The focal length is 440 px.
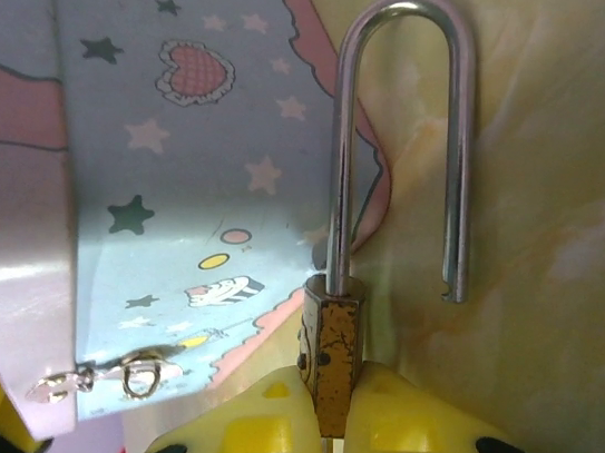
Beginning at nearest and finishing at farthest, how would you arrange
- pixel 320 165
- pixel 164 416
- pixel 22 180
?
pixel 22 180
pixel 320 165
pixel 164 416

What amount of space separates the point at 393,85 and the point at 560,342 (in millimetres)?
56

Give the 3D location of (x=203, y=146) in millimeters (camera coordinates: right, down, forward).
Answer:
(-17, -14, 75)

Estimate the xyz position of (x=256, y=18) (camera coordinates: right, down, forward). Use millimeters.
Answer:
(-10, -47, 97)

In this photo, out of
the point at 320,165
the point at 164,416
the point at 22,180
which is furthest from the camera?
the point at 164,416

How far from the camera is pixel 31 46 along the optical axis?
7.3 cm

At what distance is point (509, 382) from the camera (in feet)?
0.222

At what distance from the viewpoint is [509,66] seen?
0.211 ft

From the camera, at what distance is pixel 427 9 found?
73 mm

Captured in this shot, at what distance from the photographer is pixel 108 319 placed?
0.293 ft

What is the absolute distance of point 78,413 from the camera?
143 millimetres

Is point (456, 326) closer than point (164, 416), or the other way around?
point (456, 326)

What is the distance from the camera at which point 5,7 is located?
7.6 centimetres

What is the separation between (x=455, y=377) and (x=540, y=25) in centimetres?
6.0

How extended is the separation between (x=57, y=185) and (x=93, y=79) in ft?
0.070

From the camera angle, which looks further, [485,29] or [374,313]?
[374,313]

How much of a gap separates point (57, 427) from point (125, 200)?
12.1cm

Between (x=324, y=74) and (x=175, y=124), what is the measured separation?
0.121 ft

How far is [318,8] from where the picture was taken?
4.35 inches

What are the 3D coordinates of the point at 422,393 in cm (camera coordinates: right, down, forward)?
(2.2, 3.0, 7.7)

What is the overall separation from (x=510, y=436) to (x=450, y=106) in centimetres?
5.5

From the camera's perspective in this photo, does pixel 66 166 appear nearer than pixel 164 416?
Yes

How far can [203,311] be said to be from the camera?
0.102 m
